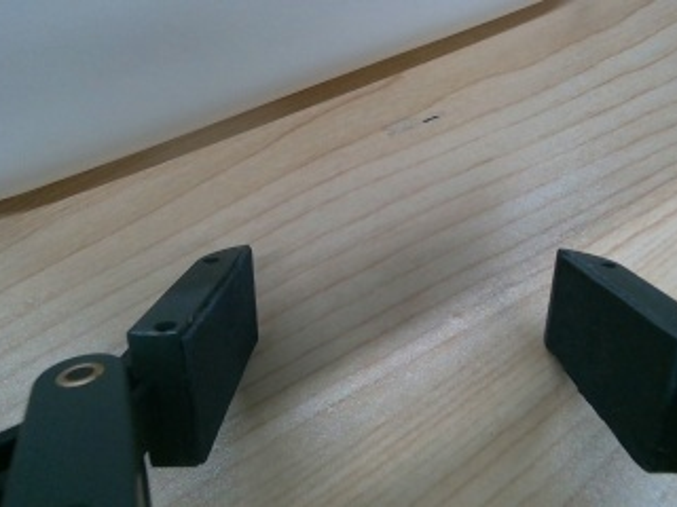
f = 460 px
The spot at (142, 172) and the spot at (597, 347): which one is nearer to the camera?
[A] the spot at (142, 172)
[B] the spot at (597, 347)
B
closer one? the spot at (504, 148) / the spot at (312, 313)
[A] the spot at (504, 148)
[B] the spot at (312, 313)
B
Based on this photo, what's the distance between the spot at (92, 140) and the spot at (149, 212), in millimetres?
22 millimeters
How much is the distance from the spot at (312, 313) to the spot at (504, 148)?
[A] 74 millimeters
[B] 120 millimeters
A
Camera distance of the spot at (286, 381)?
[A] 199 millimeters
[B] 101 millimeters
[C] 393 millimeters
B
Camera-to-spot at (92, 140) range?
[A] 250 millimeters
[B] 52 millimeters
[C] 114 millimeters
C
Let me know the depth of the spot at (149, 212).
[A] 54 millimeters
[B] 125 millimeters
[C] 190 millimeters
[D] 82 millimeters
B
